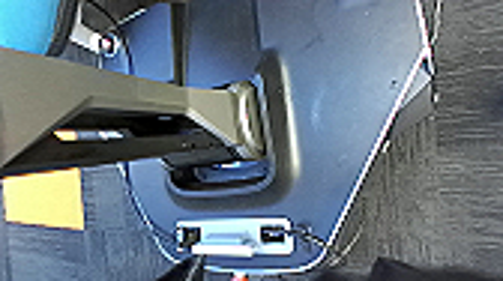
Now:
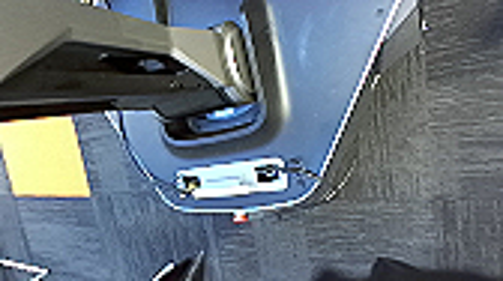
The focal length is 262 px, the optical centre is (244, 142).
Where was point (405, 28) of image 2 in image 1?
[419, 98]
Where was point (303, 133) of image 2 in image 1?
[312, 195]
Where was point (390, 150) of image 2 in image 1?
[399, 213]
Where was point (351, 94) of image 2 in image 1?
[363, 162]
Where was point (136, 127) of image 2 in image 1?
[140, 170]
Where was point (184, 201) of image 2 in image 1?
[181, 255]
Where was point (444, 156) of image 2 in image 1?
[456, 225]
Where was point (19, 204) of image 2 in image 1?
[9, 231]
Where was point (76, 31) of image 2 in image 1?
[96, 98]
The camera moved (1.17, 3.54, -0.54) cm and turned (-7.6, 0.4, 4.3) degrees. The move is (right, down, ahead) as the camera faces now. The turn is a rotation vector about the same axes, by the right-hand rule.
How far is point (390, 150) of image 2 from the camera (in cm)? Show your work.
In image 1: (399, 213)
Lens distortion: small
Without the rotation = (399, 213) rotated by (7.6, -0.4, -4.3) degrees = (396, 165)
Parallax in y = 165 - 150 = 15 px
Pixels from centre = 165 - 142 = 23 px
Depth = (focal length * move down - pixels from centre * move ahead) / parallax = (262 * 3.54 - 23 * (-0.54)) / 15 = (927.48 - (-12.42)) / 15 = 939.9 / 15 = 62.7 cm
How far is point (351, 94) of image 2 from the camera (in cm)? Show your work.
In image 1: (363, 162)
Lens distortion: small
Without the rotation = (363, 162) rotated by (7.6, -0.4, -4.3) degrees = (361, 118)
Parallax in y = 118 - 94 = 24 px
Pixels from centre = 118 - 142 = -24 px
Depth = (focal length * move down - pixels from centre * move ahead) / parallax = (262 * 3.54 - (-24) * (-0.54)) / 24 = (927.48 - 12.96) / 24 = 914.52 / 24 = 38.1 cm
